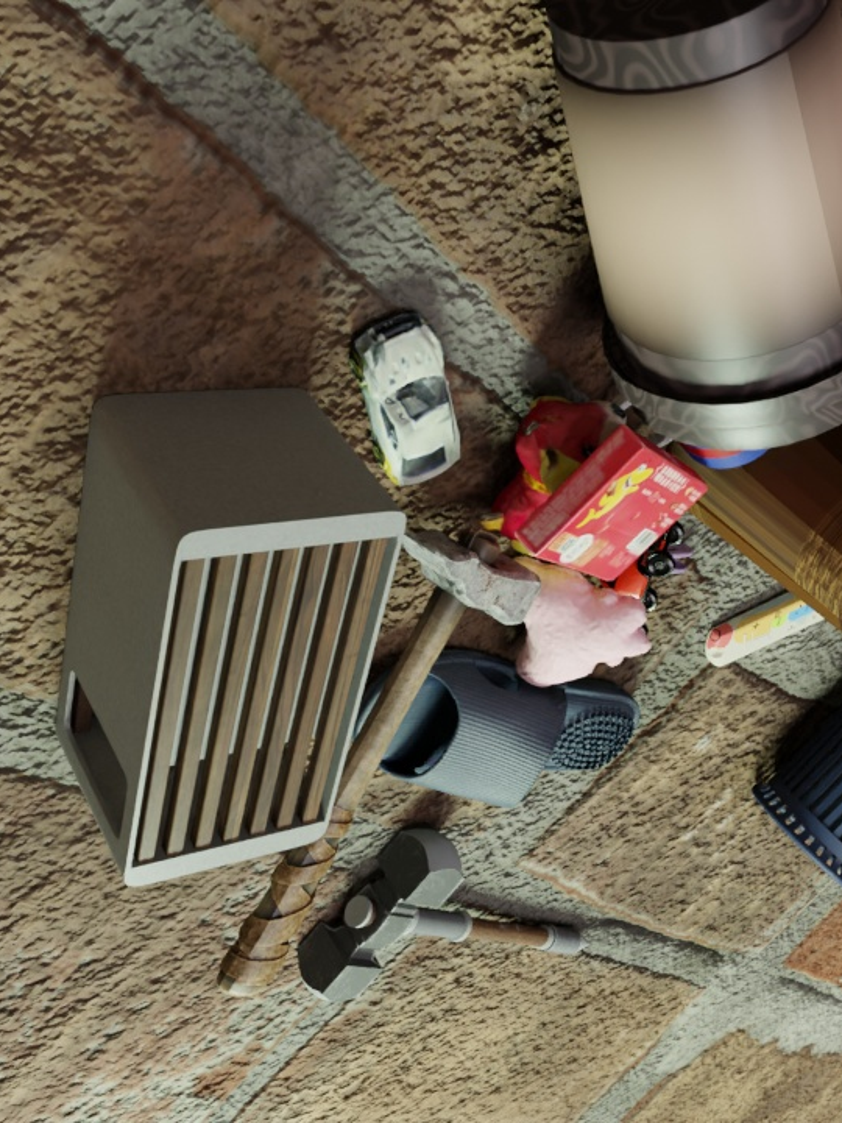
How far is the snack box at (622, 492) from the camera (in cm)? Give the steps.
Endpoints: (661, 449), (551, 564)
Real span ≈ 9.5 cm
Span in pixels = √((661 - 551)² + (564 - 449)²) = 159 px
Focal length ≈ 1430 px
Depth = focal length · real span / span in pixels = 1430 · 9.5 / 159 = 85.4 cm
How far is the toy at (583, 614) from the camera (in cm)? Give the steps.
Endpoints: (522, 644), (650, 643)
Real span ≈ 8.5 cm
Span in pixels = √((650 - 522)² + (644 - 643)²) = 128 px
Depth = focal length · real span / span in pixels = 1430 · 8.5 / 128 = 95.0 cm
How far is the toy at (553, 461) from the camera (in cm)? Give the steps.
Endpoints: (603, 403), (486, 529)
Real span ≈ 10.5 cm
Span in pixels = √((603 - 486)² + (529 - 403)²) = 172 px
Depth = focal length · real span / span in pixels = 1430 · 10.5 / 172 = 87.3 cm
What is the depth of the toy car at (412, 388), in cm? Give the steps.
Endpoints: (387, 313), (431, 479)
Real span ≈ 9.4 cm
Span in pixels = √((431 - 387)² + (479 - 313)²) = 172 px
Depth = focal length · real span / span in pixels = 1430 · 9.4 / 172 = 78.2 cm
